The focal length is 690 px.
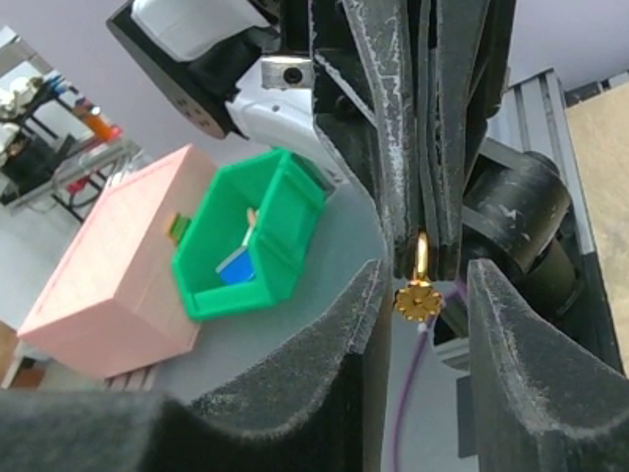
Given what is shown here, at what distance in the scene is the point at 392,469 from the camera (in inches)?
20.30

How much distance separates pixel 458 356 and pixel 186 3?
0.32m

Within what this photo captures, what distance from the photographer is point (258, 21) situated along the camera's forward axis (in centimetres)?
40.2

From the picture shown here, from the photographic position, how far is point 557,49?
26.75 inches

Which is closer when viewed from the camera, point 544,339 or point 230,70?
point 544,339

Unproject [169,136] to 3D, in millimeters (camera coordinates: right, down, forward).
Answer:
(-196, -139, 986)

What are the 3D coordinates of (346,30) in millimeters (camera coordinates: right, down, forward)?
(9, -58, 192)

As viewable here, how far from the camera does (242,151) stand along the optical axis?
0.93 m

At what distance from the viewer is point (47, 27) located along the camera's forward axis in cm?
83.2

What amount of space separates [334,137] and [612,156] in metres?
0.47

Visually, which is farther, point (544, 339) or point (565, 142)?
point (565, 142)

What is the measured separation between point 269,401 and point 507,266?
1.244ft

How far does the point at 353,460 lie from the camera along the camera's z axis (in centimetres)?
8.7

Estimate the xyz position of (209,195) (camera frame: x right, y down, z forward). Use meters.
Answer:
(-0.117, -0.047, 0.826)

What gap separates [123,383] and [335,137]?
0.69 meters

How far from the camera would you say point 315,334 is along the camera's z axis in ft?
0.34

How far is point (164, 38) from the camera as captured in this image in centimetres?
48.4

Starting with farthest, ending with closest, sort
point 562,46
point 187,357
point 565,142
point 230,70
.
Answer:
point 187,357
point 562,46
point 565,142
point 230,70

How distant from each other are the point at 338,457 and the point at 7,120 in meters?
1.78

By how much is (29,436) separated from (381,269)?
0.339ft

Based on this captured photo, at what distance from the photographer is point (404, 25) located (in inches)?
6.23

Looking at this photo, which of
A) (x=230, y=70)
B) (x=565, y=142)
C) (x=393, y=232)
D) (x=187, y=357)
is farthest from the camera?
(x=187, y=357)
